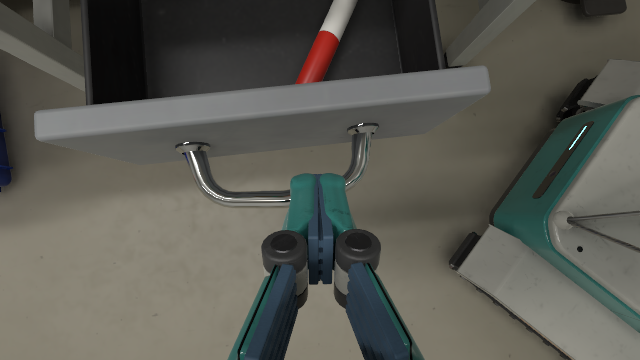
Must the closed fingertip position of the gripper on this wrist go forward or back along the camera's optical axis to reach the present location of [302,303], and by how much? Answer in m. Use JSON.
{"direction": "back", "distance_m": 0.028}

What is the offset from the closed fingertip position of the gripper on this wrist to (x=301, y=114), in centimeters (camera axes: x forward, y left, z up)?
(2.1, 0.9, 4.8)

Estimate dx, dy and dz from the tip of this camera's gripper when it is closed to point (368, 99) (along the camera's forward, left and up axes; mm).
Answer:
(20, -25, 55)

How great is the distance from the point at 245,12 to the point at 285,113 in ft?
0.46

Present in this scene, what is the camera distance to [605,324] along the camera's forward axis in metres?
0.49

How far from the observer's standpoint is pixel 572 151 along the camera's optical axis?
498 millimetres

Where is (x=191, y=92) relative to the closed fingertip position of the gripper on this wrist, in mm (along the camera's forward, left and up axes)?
(100, 98, 82)

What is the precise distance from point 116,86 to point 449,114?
8.41 inches

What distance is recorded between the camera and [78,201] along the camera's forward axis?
0.64 metres

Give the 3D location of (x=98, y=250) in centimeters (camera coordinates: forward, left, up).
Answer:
(62.7, 45.4, -14.5)

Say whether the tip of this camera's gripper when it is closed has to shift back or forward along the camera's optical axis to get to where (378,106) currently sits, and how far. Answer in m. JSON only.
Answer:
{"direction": "forward", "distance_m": 0.023}

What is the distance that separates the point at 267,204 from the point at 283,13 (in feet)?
0.52

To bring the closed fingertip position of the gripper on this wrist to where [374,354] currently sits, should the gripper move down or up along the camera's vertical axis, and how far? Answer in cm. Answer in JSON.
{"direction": "down", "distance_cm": 3.3}

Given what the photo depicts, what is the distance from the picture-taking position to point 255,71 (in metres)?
0.24

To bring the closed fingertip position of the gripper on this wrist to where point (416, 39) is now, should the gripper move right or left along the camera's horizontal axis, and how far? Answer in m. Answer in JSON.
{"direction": "right", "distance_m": 0.067}

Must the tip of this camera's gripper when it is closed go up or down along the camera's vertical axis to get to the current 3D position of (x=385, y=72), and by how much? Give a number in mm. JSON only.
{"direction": "up", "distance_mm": 99}

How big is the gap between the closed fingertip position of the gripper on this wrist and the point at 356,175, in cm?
6.4

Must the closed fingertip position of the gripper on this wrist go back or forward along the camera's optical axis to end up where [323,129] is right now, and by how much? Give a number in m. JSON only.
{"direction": "forward", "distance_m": 0.058}

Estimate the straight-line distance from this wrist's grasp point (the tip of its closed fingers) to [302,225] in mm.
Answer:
28

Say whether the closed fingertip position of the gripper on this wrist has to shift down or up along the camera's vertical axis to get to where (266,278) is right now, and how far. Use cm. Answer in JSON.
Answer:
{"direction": "down", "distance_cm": 1.7}
